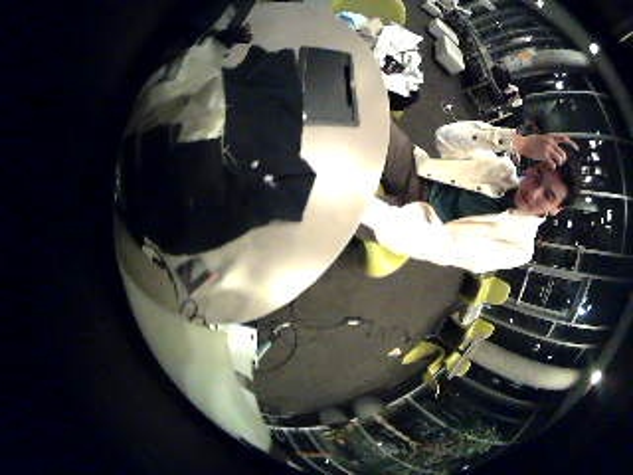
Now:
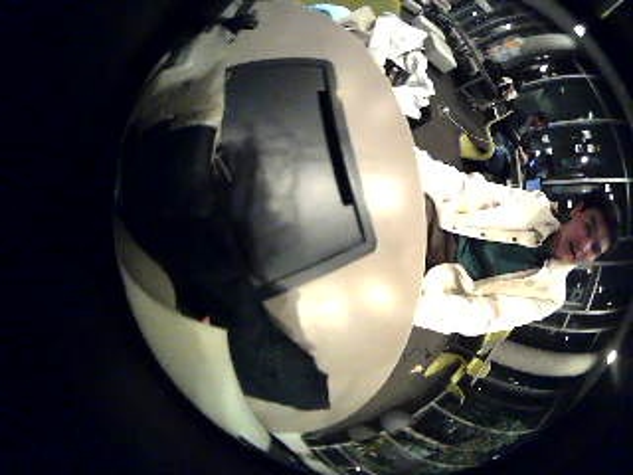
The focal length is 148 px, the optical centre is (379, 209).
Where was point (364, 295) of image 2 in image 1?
[348, 148]
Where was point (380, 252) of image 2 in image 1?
[360, 131]
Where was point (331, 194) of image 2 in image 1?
[343, 100]
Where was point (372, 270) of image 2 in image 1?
[355, 137]
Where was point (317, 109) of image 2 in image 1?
[342, 72]
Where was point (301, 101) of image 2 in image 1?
[336, 68]
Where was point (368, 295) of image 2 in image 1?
[350, 149]
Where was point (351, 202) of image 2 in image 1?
[350, 103]
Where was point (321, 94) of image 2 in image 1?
[344, 67]
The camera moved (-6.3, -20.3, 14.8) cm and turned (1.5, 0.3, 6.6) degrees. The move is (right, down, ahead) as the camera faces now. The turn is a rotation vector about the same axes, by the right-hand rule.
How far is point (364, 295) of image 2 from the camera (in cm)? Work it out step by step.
Match in image 1: (348, 148)
Lens distortion: too large to triangulate
Estimated depth ≈ 14.6 cm
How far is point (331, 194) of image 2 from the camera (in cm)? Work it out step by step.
Match in image 1: (343, 100)
Lens distortion: too large to triangulate
Estimated depth ≈ 12.8 cm
